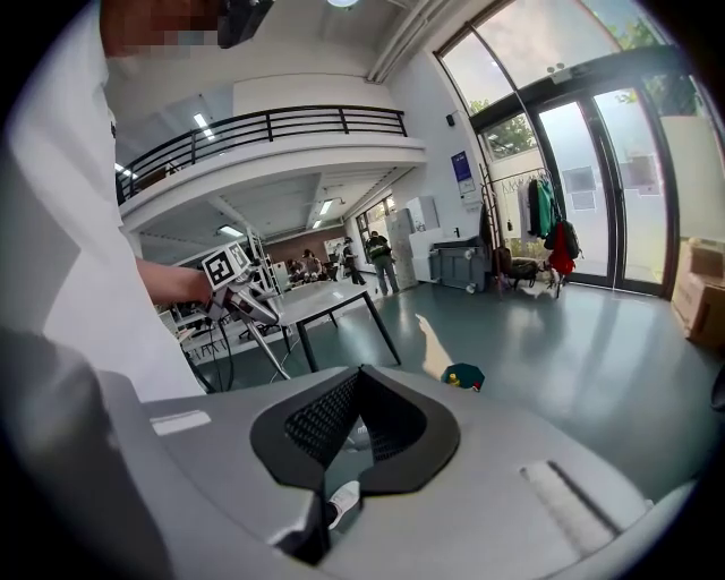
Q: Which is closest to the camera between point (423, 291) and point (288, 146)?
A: Point (288, 146).
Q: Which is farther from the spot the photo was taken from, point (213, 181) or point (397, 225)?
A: Point (397, 225).
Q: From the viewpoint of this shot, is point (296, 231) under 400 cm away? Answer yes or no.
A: No.
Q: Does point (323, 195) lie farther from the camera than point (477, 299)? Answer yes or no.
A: Yes.
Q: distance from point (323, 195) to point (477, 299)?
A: Roughly 412 cm.
